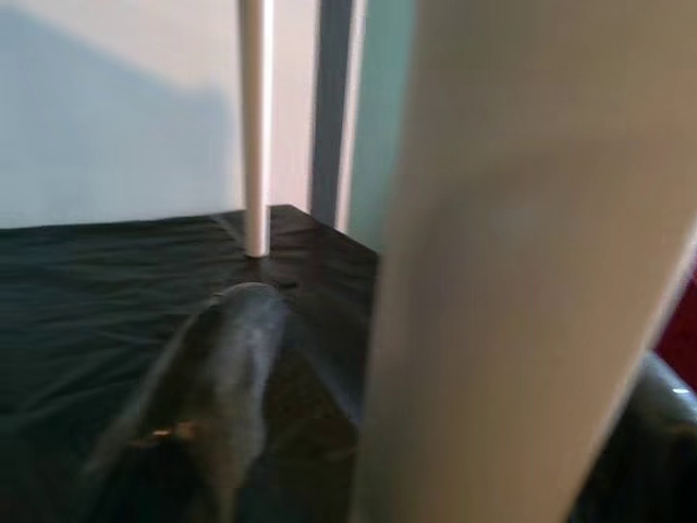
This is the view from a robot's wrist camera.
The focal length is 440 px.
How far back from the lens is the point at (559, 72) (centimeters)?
5.4 centimeters
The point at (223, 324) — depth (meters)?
0.073 meters
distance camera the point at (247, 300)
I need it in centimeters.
7.9 centimeters
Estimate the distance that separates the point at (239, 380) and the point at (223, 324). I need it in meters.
0.012 meters
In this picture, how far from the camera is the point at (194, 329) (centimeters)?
7.1 centimeters
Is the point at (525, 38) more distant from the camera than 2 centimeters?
yes
